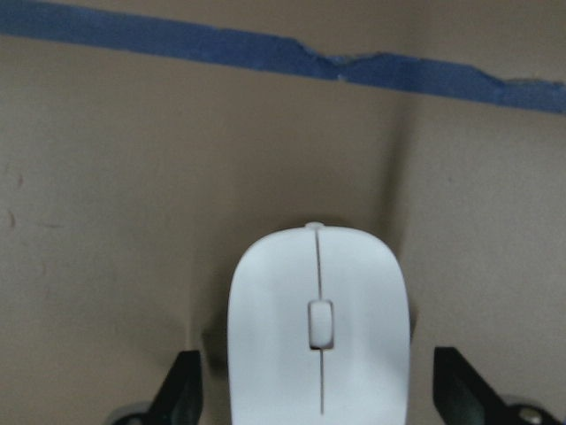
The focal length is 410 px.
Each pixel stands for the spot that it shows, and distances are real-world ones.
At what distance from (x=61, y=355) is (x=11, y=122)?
82 mm

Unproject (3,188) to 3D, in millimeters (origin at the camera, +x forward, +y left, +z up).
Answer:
(126, 88, 7)

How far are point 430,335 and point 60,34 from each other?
0.508 ft

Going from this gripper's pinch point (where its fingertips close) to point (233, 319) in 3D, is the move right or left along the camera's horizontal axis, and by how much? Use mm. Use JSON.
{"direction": "left", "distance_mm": 27}

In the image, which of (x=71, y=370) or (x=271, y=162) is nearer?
(x=271, y=162)

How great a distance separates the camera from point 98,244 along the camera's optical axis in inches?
5.26

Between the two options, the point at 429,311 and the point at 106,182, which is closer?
the point at 106,182

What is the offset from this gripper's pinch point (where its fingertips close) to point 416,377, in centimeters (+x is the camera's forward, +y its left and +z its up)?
(-0.3, -3.9, -0.5)

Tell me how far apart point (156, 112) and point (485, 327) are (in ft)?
0.449

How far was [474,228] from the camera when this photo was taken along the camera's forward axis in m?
0.139

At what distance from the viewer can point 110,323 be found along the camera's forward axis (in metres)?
0.143

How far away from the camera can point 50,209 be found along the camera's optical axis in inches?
5.08

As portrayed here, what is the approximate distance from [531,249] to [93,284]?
151 mm

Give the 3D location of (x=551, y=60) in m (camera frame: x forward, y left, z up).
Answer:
(0.123, -0.079, 0.045)

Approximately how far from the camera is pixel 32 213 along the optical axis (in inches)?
5.08

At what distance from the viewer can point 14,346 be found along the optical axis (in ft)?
0.473

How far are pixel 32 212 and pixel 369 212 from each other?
4.25 inches

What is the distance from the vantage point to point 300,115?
0.405 ft

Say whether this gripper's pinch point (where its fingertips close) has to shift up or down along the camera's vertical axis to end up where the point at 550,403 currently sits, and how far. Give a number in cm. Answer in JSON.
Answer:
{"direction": "down", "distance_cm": 1.9}

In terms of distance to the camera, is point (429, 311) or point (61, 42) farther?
point (429, 311)

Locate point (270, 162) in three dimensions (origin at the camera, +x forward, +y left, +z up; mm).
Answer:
(128, 6, 15)

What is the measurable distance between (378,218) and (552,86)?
0.066 m

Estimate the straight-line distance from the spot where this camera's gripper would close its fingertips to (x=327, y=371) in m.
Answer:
0.034

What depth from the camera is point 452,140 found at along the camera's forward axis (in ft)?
0.422

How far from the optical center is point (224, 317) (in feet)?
0.473
